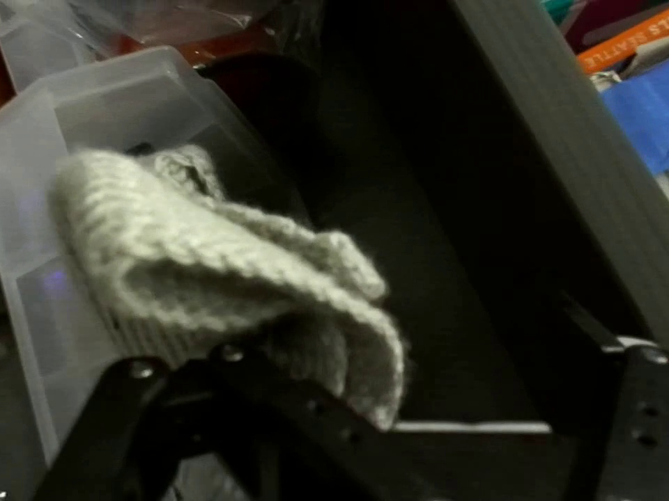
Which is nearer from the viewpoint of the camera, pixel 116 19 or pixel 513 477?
pixel 513 477

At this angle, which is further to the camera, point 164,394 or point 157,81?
point 157,81

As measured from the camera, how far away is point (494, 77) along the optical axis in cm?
17.5

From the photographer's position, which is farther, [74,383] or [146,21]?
[146,21]

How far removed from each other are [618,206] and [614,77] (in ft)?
0.391

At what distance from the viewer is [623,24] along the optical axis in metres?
0.364

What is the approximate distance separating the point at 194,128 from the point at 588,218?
0.759ft

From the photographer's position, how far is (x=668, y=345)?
153mm

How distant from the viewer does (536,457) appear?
0.090 meters

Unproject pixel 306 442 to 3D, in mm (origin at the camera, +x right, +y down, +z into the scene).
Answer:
(-5, 31, 82)

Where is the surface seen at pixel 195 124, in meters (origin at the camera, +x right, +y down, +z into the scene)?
(-0.085, -0.077, 0.307)

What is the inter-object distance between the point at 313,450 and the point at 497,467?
0.031 metres

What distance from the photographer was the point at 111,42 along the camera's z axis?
1.012ft

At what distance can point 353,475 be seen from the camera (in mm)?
74

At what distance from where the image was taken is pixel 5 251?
230 mm

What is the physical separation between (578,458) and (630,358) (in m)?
0.046

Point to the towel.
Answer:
[180, 243]

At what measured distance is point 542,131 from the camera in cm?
16.8
